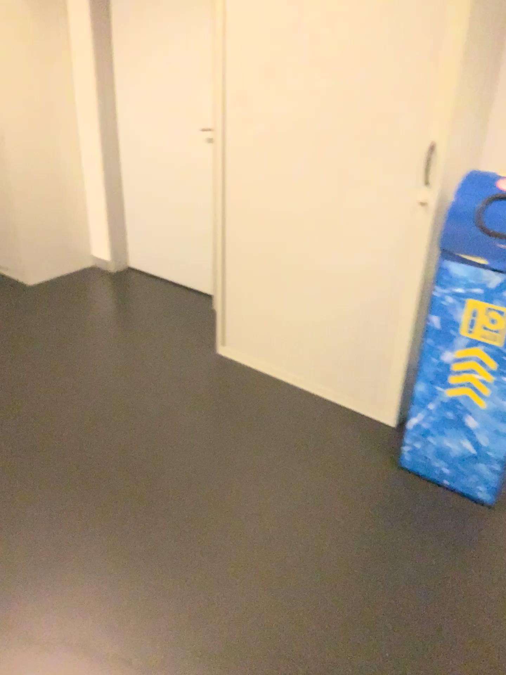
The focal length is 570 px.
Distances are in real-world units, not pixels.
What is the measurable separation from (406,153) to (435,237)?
0.31 metres

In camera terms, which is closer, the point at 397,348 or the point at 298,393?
the point at 397,348

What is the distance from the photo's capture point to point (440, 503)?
6.65 feet

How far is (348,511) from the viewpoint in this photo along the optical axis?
1971 mm

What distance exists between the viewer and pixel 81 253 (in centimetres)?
393

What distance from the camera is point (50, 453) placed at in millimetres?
2186

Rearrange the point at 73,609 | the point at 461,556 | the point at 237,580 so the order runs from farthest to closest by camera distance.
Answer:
the point at 461,556 > the point at 237,580 > the point at 73,609

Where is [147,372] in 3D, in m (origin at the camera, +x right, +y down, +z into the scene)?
(-0.51, 0.20, 2.75)

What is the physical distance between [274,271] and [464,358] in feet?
3.16

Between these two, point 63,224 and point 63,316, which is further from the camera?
point 63,224

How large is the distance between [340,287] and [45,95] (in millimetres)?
2223

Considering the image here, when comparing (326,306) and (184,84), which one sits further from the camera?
(184,84)

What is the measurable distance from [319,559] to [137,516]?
0.62 m

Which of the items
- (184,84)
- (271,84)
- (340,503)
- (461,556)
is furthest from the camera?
(184,84)

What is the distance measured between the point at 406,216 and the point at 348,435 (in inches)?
36.0

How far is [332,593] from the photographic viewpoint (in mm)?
1674

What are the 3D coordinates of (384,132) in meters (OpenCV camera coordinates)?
(0.47, -0.70, 2.00)

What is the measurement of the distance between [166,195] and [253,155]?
50.8 inches

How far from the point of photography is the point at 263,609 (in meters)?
1.62

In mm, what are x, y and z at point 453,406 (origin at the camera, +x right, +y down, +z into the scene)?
(693, 261, 1954)

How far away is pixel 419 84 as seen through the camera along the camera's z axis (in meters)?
1.87

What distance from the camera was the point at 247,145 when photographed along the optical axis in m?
2.38

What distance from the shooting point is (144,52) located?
3258 millimetres
